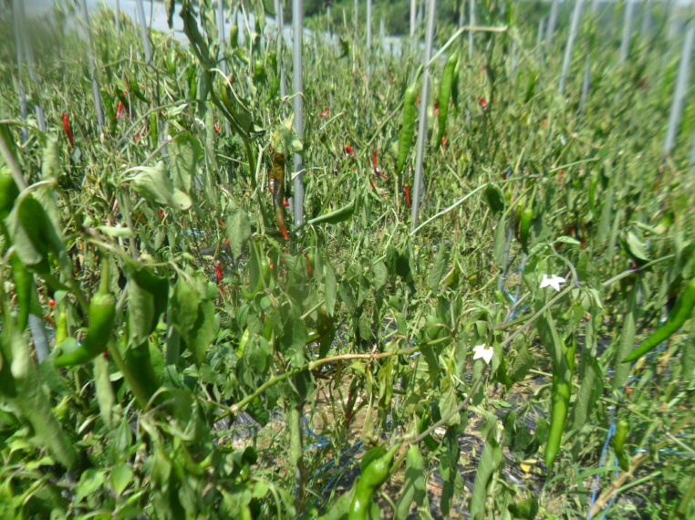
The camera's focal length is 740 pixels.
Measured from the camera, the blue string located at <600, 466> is 109.1 centimetres away.
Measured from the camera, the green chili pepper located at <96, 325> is 56.2 centimetres away.
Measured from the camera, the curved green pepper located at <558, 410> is 78.9 centimetres away.
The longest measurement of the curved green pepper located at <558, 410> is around 13.2 centimetres.
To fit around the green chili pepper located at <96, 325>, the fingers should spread 1.9 centimetres.
